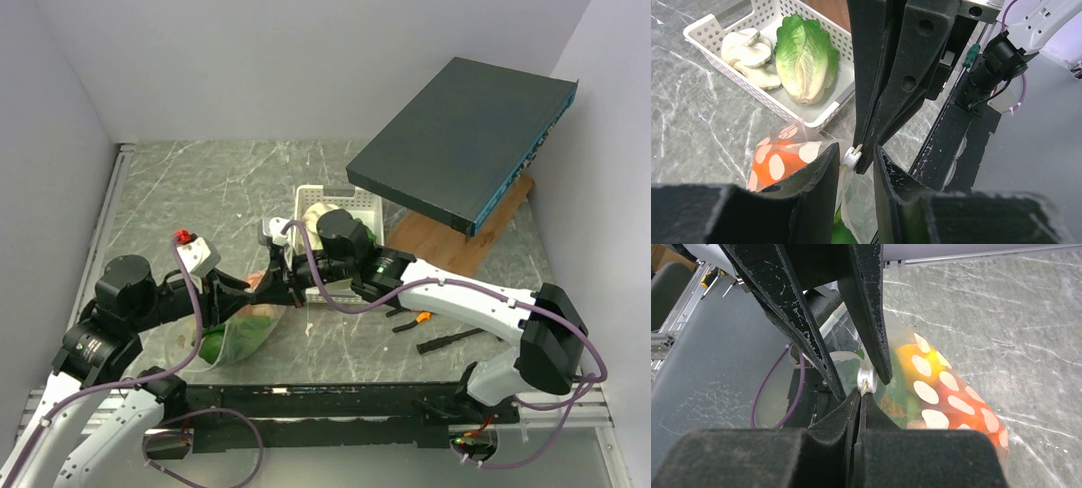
<question>How far should the hand move laterally to line up with the zip-top bag at (940, 396)? Give it in cm. Number only. Use signs: + is right.</question>
<answer>+7.1</answer>
<question>how far away is the zip-top bag at (940, 396) from the camera in this shot
Give it in cm. Number only.</question>
<answer>20.7</answer>
